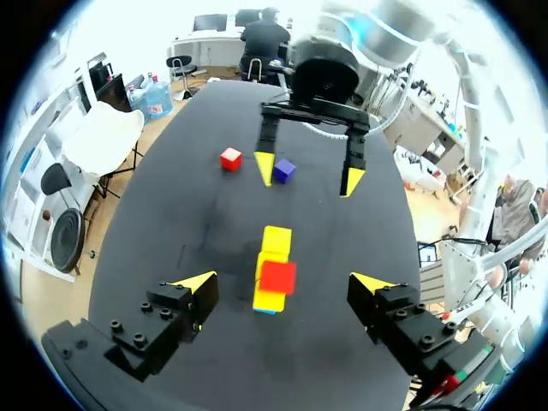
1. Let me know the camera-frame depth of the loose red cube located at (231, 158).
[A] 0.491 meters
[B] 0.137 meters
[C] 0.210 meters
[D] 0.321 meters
D
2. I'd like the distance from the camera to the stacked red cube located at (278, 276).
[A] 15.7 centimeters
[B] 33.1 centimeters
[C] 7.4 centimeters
A
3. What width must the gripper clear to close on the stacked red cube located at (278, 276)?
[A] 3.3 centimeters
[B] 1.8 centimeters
A
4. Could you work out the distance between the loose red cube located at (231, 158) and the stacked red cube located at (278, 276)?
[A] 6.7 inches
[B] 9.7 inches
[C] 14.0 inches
B
